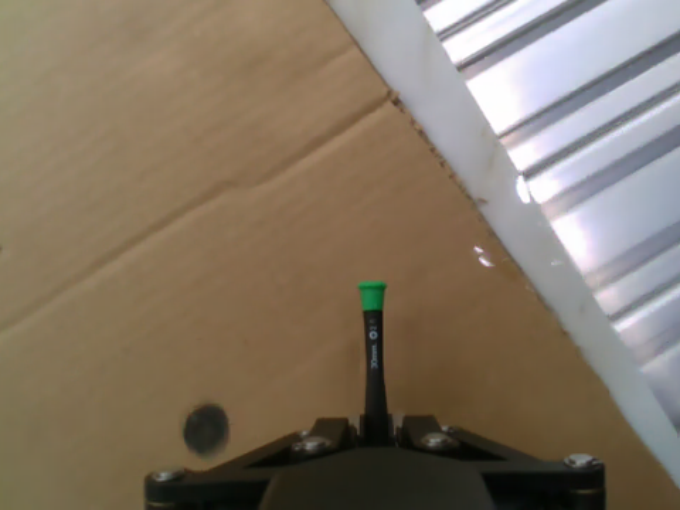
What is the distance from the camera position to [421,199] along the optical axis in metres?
0.31

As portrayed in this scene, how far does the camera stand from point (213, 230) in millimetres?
313

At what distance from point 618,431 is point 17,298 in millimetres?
289

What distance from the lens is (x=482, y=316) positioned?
0.30 metres

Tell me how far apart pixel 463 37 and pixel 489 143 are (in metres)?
0.06

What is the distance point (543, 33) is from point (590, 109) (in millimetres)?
46

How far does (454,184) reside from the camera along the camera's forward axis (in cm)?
30.8

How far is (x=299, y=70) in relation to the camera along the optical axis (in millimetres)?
317

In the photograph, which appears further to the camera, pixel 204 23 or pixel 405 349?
pixel 204 23

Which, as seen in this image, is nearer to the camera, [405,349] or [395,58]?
[405,349]

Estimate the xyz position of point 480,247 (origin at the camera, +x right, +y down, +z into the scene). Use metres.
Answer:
(0.068, -0.004, 0.304)

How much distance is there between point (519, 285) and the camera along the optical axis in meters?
0.30

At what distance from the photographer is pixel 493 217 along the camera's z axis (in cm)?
30.9

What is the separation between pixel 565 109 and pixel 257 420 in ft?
0.70

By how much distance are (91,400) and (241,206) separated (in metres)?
0.11

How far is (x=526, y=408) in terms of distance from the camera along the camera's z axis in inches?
11.55

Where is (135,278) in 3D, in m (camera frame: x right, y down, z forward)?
(-0.097, 0.011, 0.313)

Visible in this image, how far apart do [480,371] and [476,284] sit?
0.04m

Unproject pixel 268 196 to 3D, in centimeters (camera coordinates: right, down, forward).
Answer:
(-3.4, -2.8, 31.3)

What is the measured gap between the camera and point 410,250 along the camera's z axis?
0.30m

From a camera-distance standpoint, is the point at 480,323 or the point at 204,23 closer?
the point at 480,323
